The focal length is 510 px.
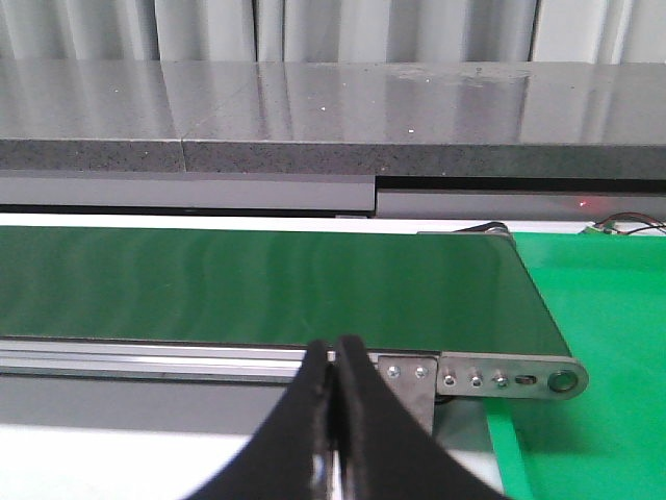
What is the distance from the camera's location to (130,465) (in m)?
0.31

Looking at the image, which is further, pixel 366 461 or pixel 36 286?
pixel 36 286

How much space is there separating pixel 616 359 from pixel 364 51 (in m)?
0.89

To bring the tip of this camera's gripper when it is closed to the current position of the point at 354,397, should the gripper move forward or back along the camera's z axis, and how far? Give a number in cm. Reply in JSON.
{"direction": "back", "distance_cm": 3.0}

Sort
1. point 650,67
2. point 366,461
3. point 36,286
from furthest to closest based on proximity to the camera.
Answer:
1. point 650,67
2. point 36,286
3. point 366,461

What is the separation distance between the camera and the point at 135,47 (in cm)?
113.4

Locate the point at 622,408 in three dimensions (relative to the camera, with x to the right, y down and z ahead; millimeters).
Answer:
(193, 113, 341)

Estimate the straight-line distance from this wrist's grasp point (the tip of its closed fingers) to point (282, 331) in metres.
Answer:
0.20

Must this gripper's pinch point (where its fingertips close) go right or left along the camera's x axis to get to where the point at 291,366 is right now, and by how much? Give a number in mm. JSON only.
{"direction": "left", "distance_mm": 25}

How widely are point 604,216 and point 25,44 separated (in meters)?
1.18

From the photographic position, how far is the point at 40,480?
30.1 centimetres

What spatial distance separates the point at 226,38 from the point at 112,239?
809 mm

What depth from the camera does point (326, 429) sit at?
79 mm

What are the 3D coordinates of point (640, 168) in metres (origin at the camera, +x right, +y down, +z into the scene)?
(0.339, -0.076, 0.564)

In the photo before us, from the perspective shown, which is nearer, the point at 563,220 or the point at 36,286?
the point at 36,286

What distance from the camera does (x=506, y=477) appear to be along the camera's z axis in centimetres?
26.8

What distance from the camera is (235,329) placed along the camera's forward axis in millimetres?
314

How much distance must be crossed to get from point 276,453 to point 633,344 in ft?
1.35

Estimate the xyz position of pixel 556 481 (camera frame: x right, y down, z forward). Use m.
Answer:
(0.128, 0.138, 0.293)

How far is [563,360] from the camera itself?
0.28 meters

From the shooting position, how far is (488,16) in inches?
42.16

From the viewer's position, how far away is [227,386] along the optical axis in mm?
370

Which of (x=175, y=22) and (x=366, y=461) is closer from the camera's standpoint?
(x=366, y=461)

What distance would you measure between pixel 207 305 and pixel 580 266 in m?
0.36

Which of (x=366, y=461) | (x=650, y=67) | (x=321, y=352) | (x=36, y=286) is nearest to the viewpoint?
(x=366, y=461)

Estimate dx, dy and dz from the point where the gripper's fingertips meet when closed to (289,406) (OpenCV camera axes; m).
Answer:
(-0.010, -0.004, -0.032)

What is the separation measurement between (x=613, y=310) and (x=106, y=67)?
100.4cm
